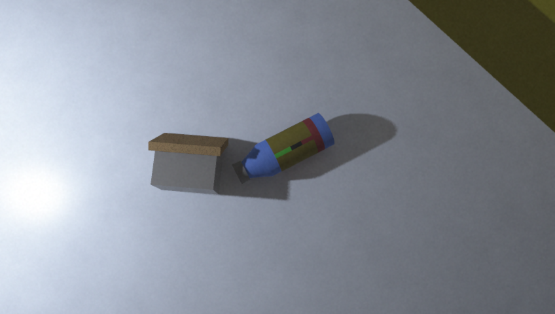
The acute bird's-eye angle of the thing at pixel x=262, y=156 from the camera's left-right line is 28 deg.
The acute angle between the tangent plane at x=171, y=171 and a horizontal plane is 0 deg.
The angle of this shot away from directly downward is 10 deg.
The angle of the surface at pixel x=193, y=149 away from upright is 68 deg.
